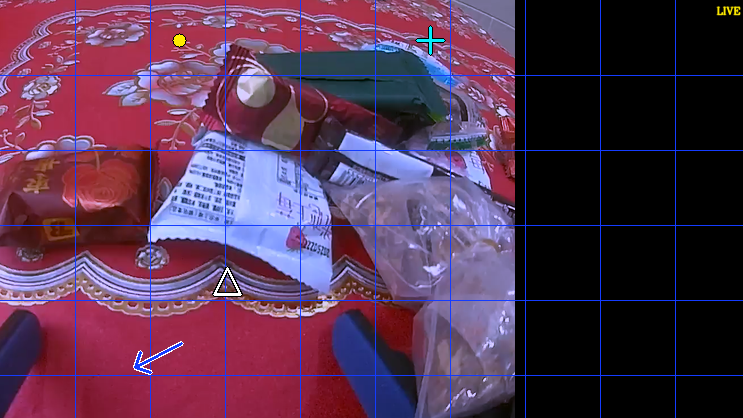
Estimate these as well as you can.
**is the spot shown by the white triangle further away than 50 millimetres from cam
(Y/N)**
Y.

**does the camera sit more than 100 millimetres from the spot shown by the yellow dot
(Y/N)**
Y.

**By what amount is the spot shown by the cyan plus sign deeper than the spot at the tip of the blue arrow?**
224 millimetres.

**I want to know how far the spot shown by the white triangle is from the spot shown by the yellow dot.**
192 millimetres.

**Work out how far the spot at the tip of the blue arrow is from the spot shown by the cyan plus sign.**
404 millimetres.

